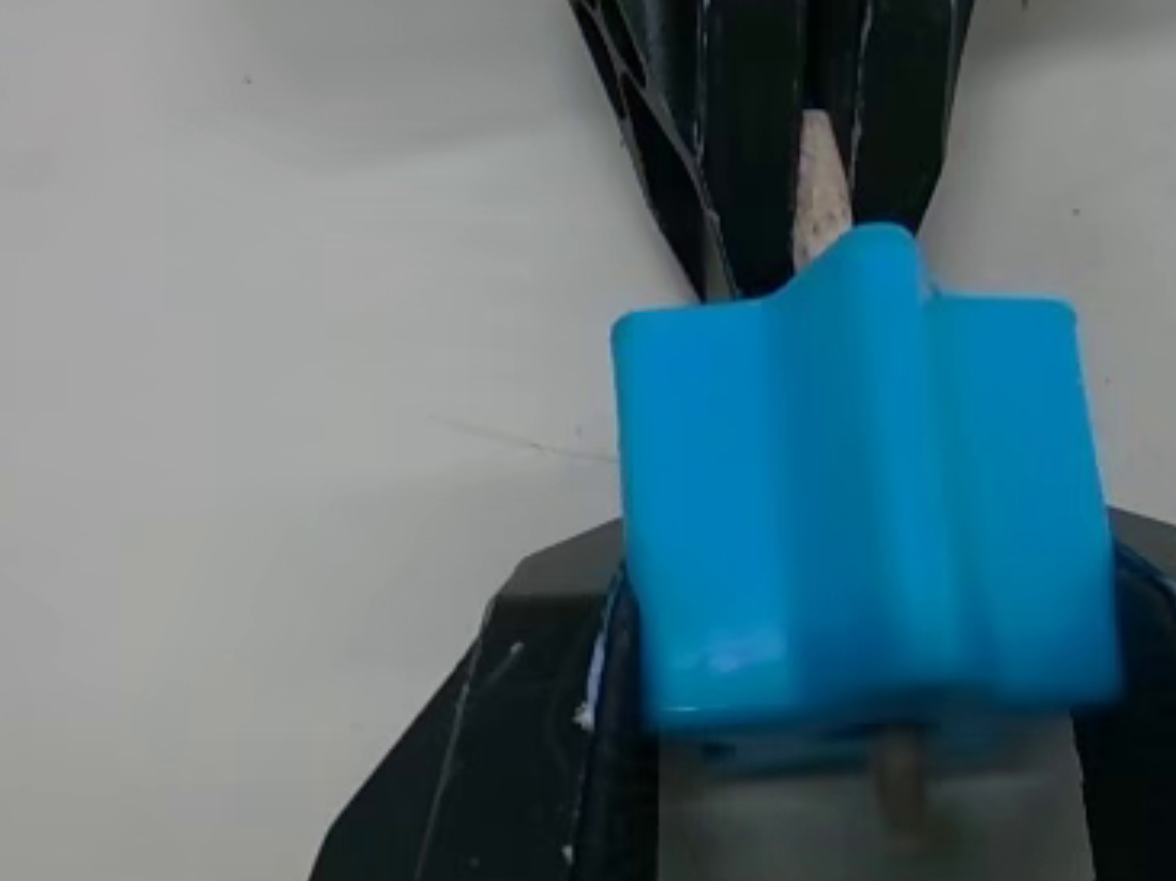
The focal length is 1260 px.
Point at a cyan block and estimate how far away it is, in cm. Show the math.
Position in the image: (869, 538)
Opposite edges: (838, 238), (887, 721)
Apparent size = √((887 - 838)² + (721 - 238)²) = 485 px
True size ≈ 3.0 cm
Depth = focal length × true size / apparent size = 1260 × 3.0 / 485 = 7.8 cm
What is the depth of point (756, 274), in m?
0.09
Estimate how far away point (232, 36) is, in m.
0.12
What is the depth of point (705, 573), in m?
0.08
